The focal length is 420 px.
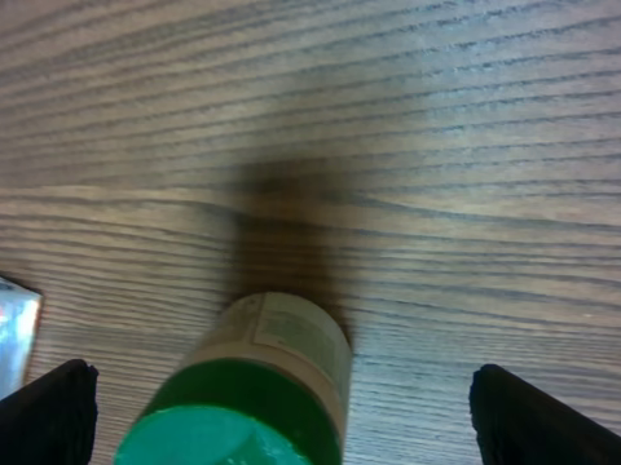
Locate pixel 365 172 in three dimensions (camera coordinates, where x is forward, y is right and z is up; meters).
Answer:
(0.173, 0.022, 0.025)

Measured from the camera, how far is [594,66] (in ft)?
0.503

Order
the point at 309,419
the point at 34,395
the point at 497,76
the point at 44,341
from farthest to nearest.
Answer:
the point at 44,341
the point at 497,76
the point at 309,419
the point at 34,395

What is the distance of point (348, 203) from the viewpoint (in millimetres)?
177

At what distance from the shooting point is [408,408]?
195 mm

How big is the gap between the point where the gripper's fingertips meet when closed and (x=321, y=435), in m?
0.031

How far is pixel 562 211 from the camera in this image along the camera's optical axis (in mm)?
166

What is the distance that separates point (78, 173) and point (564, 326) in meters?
0.225

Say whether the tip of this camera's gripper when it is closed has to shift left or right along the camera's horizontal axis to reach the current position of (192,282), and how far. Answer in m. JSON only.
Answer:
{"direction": "left", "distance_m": 0.052}

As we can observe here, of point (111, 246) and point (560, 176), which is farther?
point (111, 246)

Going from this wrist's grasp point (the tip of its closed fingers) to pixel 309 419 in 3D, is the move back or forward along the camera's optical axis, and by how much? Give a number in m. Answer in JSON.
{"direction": "forward", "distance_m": 0.021}

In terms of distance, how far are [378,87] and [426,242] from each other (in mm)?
66

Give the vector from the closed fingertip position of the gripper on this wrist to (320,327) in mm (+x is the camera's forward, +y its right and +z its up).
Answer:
(68, 8, -2)

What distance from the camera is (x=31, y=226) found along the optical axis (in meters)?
0.202

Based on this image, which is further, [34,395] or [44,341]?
[44,341]

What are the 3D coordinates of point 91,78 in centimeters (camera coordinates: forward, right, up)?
(18.0, -9.7, 6.8)

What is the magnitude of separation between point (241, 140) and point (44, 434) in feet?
0.426

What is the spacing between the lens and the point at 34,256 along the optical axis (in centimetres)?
20.6

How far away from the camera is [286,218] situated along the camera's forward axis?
183 mm

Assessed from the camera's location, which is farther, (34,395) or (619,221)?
(619,221)

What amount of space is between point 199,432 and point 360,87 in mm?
133

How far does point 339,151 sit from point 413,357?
9.6 centimetres

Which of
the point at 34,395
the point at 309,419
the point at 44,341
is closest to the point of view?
the point at 34,395

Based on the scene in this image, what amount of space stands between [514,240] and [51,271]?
0.712 ft

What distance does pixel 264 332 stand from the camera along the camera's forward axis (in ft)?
0.475

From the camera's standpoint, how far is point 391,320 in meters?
0.187

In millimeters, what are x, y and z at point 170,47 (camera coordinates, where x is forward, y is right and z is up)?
(173, -59, 78)
